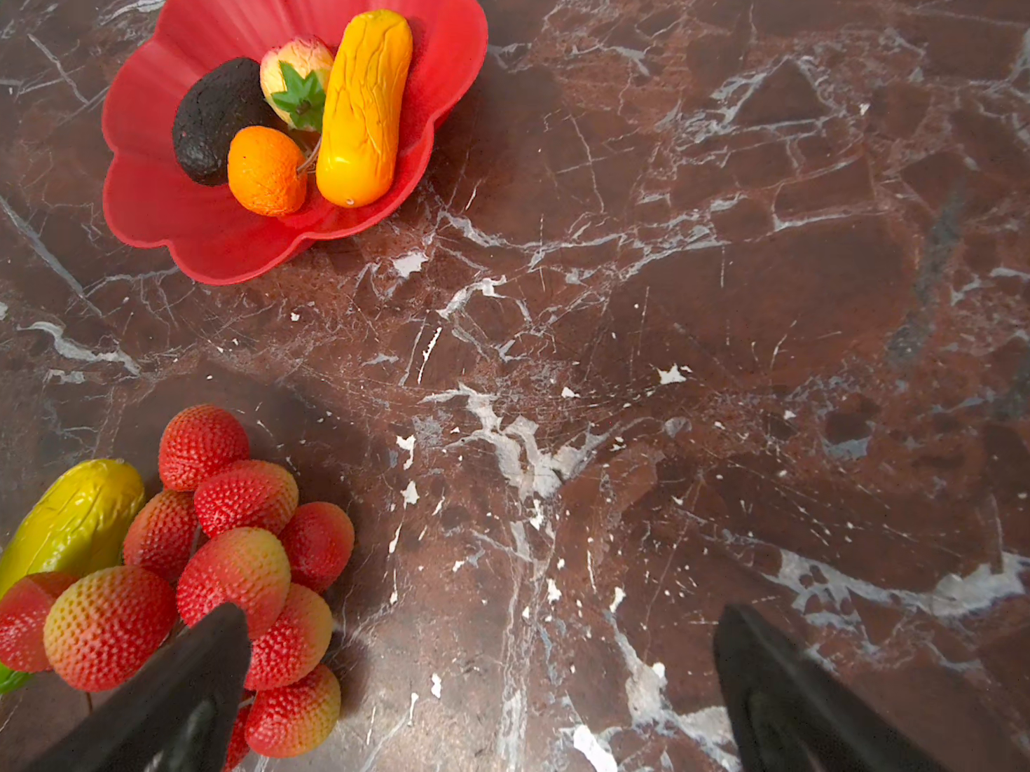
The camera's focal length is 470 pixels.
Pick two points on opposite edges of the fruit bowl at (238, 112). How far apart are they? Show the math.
Actual size: about 24.5 cm
Edges: (108, 169), (481, 8)
Size in the image = sqrt((481 - 108)^2 + (169 - 8)^2) = 406 px
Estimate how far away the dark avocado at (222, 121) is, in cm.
29.0
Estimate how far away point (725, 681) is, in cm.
9.1
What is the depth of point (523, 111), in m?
0.295
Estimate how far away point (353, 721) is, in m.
0.224
